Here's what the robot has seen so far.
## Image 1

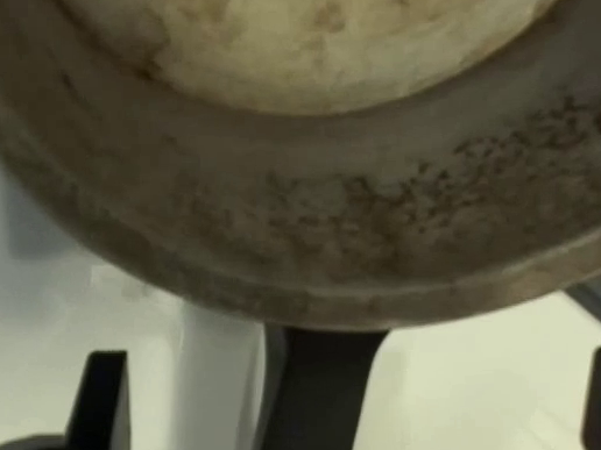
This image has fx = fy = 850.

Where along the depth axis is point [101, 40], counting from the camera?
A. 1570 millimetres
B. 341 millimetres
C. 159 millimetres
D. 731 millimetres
C
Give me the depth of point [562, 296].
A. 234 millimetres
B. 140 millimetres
A
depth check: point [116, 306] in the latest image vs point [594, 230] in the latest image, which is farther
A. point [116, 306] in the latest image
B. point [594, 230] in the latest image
A
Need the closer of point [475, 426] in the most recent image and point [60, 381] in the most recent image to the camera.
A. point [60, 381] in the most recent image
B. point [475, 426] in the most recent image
A
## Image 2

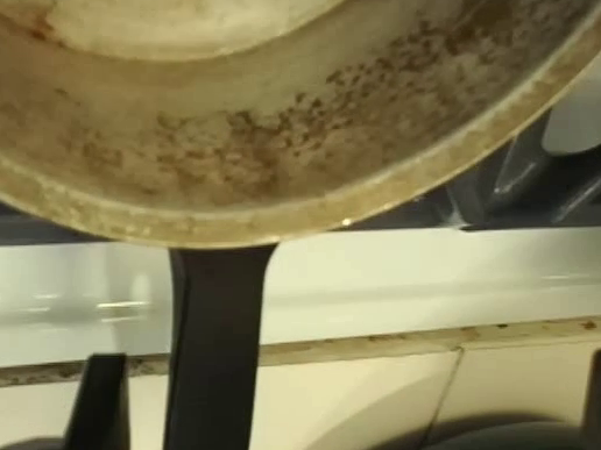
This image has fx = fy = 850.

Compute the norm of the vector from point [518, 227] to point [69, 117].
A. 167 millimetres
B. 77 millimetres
A
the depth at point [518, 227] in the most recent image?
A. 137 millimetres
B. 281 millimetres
B
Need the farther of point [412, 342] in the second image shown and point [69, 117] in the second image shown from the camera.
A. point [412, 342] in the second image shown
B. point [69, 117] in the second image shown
A
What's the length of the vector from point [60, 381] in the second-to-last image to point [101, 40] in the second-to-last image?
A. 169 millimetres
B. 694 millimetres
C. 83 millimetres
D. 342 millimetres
C
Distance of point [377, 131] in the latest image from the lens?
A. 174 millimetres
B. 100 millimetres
A
